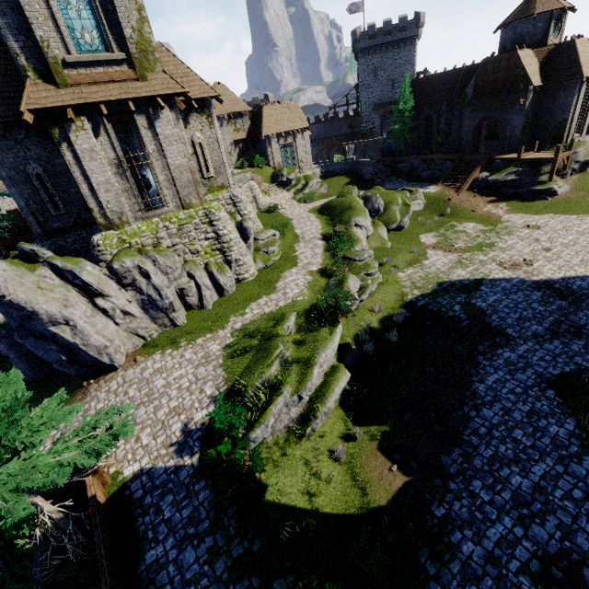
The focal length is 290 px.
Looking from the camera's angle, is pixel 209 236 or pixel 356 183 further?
pixel 356 183

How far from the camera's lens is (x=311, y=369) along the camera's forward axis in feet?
38.4

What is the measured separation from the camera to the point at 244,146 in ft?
127

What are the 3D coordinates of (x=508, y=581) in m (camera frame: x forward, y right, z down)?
(7.65, 5.56, 7.45)

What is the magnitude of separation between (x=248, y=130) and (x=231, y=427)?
126 feet

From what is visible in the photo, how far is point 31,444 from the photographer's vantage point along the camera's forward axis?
7.81 metres

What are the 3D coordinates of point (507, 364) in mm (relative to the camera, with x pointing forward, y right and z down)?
(13422, 9710, 3209)

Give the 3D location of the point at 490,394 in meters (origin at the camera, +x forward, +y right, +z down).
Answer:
(12.23, 8.16, 4.15)

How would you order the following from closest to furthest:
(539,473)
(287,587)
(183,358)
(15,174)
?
(287,587)
(539,473)
(183,358)
(15,174)

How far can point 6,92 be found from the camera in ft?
46.8

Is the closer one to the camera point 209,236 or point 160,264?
point 160,264

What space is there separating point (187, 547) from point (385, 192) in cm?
3149

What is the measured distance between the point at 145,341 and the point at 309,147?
3901cm

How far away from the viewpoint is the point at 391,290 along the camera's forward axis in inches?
755

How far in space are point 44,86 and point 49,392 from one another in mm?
16284

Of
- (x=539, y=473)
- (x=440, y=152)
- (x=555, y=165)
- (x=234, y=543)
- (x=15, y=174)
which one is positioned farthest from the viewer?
(x=440, y=152)

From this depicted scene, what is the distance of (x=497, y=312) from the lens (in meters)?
16.3

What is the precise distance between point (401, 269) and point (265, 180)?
2200cm

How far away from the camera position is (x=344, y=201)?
26.6m

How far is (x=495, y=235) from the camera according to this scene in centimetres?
2438

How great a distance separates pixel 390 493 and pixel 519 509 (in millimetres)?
3687

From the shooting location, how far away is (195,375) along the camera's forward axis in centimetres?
1309

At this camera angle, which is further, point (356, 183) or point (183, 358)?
point (356, 183)
